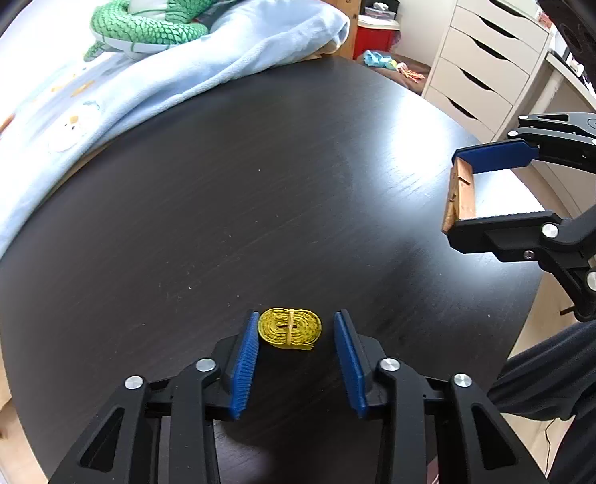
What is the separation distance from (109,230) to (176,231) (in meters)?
0.07

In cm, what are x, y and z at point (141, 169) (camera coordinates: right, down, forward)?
(-14.0, -6.7, 18.3)

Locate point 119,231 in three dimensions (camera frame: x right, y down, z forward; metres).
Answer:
(-0.136, -0.011, 0.152)

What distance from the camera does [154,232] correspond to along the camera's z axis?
151 millimetres

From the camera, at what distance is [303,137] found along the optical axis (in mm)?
198

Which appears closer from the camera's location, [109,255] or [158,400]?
[158,400]

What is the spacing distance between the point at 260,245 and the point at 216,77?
0.769ft

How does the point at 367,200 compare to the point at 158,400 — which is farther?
the point at 367,200

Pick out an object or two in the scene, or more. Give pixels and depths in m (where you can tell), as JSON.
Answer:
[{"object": "yellow coil", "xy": [289, 327], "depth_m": 0.111}, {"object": "red box", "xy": [373, 30]}]

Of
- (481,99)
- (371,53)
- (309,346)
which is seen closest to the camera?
(309,346)

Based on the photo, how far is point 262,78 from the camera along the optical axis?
0.26 metres

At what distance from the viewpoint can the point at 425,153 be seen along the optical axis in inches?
7.73

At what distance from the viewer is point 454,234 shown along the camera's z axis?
94 millimetres

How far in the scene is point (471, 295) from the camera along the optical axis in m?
0.13

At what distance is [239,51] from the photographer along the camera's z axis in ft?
0.79

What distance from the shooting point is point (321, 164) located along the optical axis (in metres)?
0.18

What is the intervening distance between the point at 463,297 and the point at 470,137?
0.21 metres

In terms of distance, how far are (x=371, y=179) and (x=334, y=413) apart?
0.16 metres
